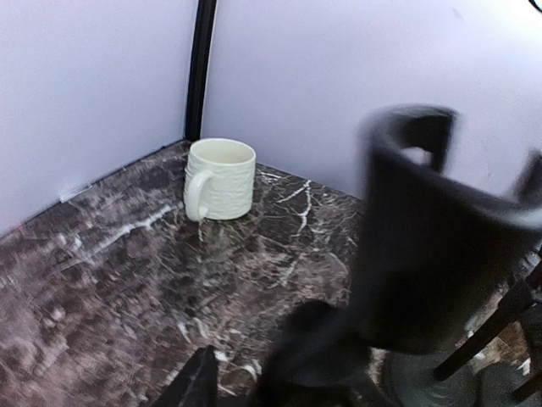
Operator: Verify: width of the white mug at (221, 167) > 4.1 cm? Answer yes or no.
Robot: Yes.
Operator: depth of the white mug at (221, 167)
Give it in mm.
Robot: 356
